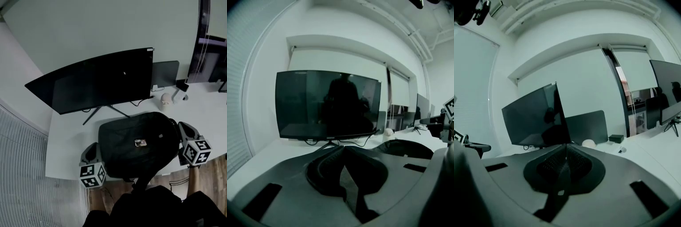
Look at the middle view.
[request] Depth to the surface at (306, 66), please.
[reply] Roughly 57 cm.
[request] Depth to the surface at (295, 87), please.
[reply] Roughly 28 cm.
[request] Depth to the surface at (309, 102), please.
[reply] Roughly 31 cm.
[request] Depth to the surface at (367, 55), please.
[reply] Roughly 69 cm.
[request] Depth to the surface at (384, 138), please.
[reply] Roughly 41 cm.
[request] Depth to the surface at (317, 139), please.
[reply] Roughly 36 cm.
